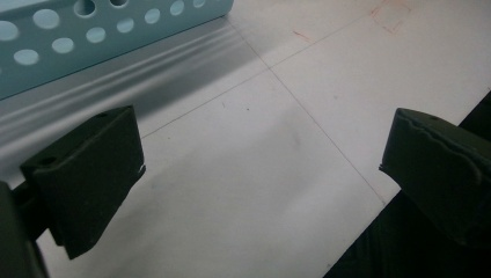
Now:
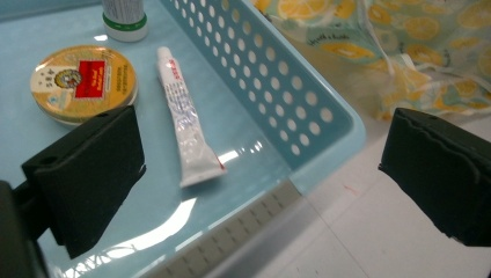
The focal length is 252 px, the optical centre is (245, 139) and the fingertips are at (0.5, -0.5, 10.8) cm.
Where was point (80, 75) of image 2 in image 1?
out of view
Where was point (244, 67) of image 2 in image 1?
out of view
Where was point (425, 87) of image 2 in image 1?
out of view
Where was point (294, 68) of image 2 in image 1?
out of view
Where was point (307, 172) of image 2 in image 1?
out of view
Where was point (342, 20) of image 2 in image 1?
out of view
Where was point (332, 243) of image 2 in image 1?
[272, 84]
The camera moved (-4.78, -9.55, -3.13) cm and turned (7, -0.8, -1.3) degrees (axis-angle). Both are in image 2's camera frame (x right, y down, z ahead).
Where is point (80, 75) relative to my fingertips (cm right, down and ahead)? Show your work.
Match in image 1: out of view, so can't triangulate
Depth ≈ 18.8 cm
Right of the camera = (x - centre x) · depth / focal length = (80 - 245) · 18.8 / 252 = -12.3 cm
Down from the camera = (y - centre y) · depth / focal length = (75 - 139) · 18.8 / 252 = -4.8 cm
From the fingertips = (right, down, depth) - fingertips = (-12.3, -4.8, 18.8) - (0.5, -0.5, 10.8) = (-12.8, -4.3, 8.0) cm
Between the fingers? no
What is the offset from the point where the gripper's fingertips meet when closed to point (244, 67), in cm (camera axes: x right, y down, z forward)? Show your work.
Match in image 1: out of view, so can't triangulate
Depth ≈ 20.9 cm
Right of the camera = (x - centre x) · depth / focal length = (244 - 245) · 20.9 / 252 = -0.1 cm
Down from the camera = (y - centre y) · depth / focal length = (67 - 139) · 20.9 / 252 = -6.0 cm
From the fingertips = (right, down, depth) - fingertips = (-0.1, -6.0, 20.9) - (0.5, -0.5, 10.8) = (-0.6, -5.5, 10.1) cm
Between the fingers? no
